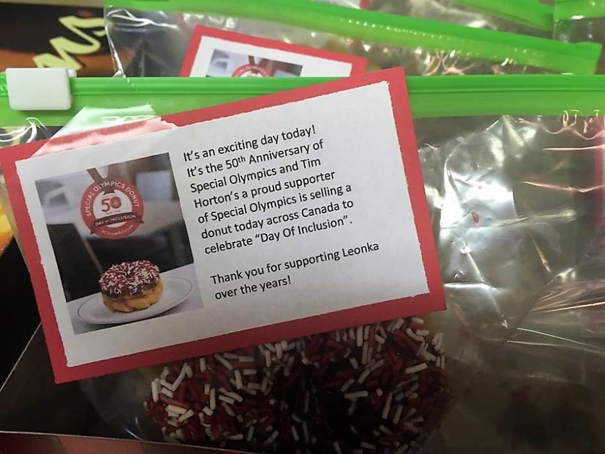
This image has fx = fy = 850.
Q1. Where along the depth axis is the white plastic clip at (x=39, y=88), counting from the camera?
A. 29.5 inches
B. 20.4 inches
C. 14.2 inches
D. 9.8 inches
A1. D.

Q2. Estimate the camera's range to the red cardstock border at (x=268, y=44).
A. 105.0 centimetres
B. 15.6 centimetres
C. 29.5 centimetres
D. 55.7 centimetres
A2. C.

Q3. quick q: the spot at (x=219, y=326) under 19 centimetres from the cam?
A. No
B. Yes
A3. A.

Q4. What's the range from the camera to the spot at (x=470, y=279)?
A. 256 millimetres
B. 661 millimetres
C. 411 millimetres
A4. A.

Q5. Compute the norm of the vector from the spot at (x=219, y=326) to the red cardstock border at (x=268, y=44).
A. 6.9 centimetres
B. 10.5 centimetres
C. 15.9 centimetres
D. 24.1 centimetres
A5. B.

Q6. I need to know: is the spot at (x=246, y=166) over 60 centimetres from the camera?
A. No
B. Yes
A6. A.

